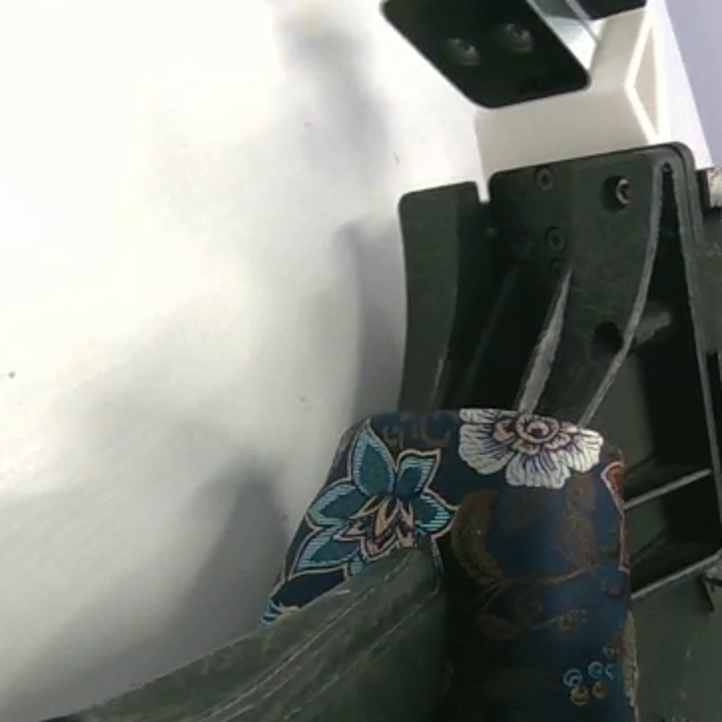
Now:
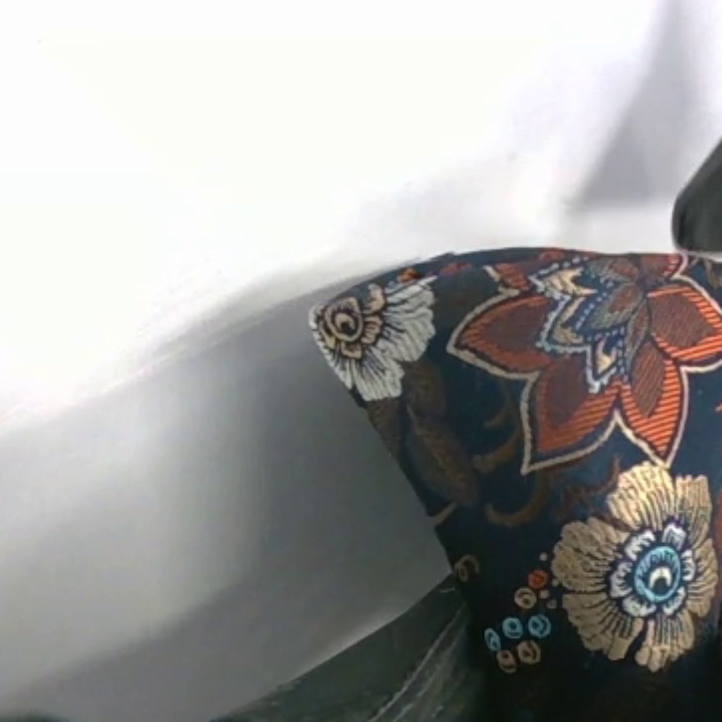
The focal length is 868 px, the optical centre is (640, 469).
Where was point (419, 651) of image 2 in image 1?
on the gripper
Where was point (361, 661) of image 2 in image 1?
on the gripper
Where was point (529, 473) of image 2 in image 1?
moved
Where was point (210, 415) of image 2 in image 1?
out of view
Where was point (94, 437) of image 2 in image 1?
out of view
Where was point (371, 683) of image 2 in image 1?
on the gripper
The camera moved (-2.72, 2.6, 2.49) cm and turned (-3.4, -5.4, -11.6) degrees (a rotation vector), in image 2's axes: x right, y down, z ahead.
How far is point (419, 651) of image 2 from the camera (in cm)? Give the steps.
Same point in image 1: it moves with the camera, so can't triangulate
Depth ≈ 9.6 cm
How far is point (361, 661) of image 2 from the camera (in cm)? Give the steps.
Same point in image 1: it moves with the camera, so can't triangulate
Depth ≈ 9.3 cm
